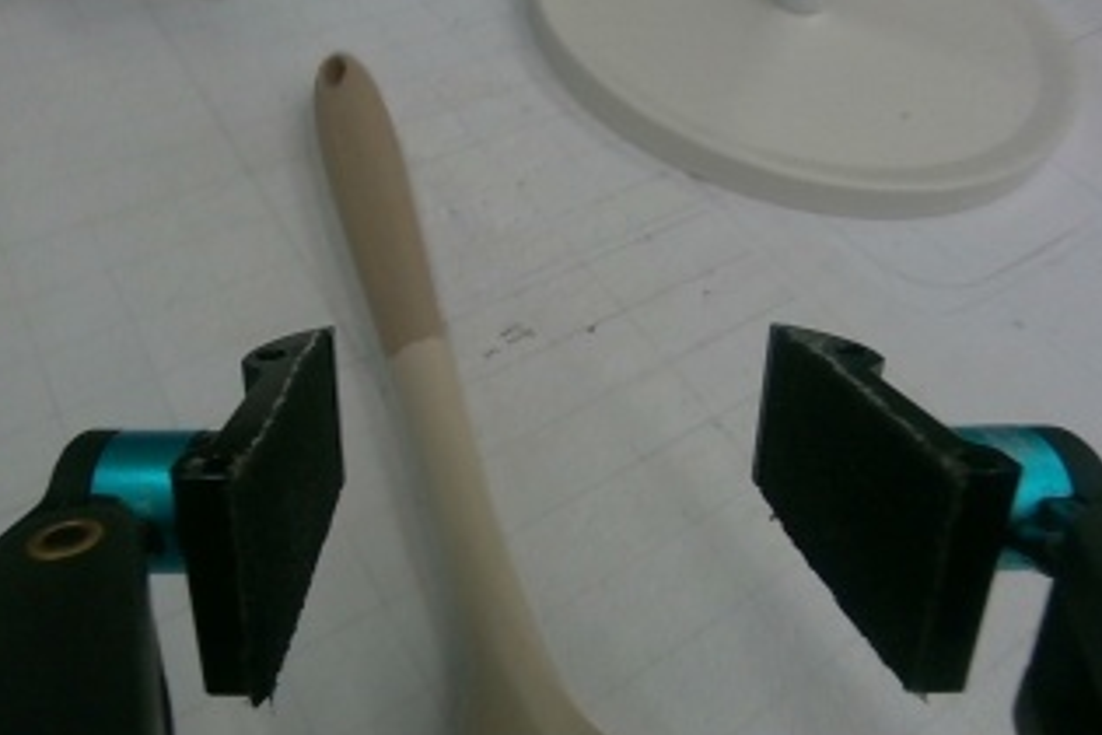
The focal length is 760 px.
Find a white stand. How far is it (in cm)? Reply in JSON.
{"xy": [851, 85], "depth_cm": 26.5}
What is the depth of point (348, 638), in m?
0.158
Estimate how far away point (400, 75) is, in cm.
26.7
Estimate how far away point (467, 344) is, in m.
0.203
